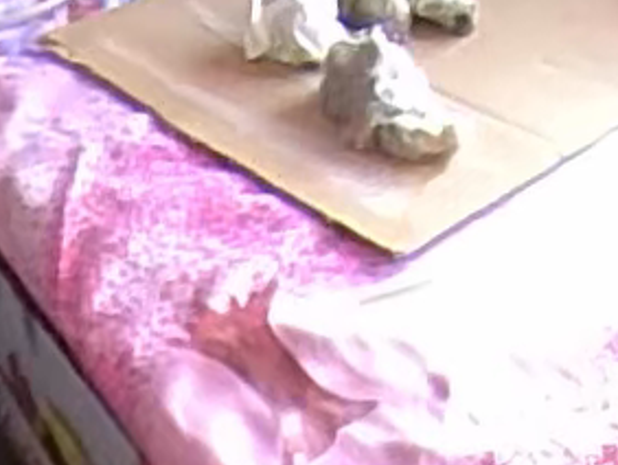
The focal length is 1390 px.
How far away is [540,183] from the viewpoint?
1.964 ft

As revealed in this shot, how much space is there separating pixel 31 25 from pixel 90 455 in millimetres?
249

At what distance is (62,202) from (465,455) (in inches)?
8.80

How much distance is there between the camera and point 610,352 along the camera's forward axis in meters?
0.509

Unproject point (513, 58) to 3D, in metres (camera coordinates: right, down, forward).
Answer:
(0.102, -0.087, 0.687)

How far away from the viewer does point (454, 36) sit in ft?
2.319

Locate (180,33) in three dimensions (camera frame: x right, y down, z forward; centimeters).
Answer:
(-6.5, -10.1, 70.7)

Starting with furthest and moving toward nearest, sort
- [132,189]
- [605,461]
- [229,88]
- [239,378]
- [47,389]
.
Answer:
[47,389]
[229,88]
[132,189]
[239,378]
[605,461]

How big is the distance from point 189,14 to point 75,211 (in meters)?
0.166

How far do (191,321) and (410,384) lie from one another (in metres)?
0.094

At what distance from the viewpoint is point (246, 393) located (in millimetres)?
521

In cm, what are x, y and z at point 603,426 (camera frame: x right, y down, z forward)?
(10.2, 6.7, 47.9)

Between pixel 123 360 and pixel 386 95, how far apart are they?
16.7cm

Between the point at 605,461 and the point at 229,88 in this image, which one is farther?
the point at 229,88

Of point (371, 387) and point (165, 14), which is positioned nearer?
point (371, 387)

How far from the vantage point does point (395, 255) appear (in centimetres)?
56.3

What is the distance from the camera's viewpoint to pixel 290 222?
0.584 metres

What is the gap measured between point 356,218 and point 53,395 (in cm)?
31.0

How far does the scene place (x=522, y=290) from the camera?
533 mm

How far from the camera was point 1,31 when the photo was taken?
2.335 ft

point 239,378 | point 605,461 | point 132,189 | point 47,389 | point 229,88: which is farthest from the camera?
point 47,389

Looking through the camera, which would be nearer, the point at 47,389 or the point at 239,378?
the point at 239,378

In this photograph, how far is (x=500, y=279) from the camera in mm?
540
